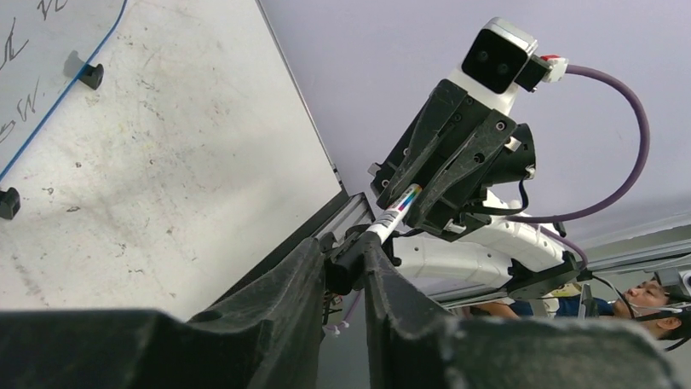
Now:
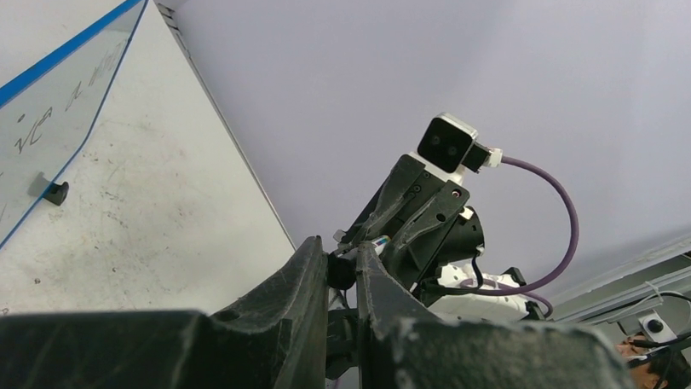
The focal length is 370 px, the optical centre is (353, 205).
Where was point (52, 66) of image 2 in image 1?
out of view
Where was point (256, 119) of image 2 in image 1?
[298, 15]
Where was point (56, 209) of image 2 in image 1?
[92, 93]
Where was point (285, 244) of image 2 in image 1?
[320, 154]
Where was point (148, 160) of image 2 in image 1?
[184, 50]
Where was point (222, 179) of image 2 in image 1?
[260, 79]
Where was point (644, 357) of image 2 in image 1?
[678, 311]
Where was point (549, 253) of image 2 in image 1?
[597, 194]
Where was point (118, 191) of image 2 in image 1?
[153, 80]
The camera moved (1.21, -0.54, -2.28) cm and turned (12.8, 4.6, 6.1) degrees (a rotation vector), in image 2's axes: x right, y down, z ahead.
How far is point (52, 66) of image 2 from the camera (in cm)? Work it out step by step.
Same point in image 1: out of view, so can't triangulate
Depth by eye ≈ 20.4 cm
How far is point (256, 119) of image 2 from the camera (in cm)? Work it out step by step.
Same point in image 1: (298, 15)
Lens distortion: small
Corrected for the turn = (298, 15) rotated by (-12.8, -4.6, -6.1) degrees = (258, 116)
Shift in y = 116 − 119 = -3 px, too small to triangulate
Depth by eye ≈ 86.7 cm
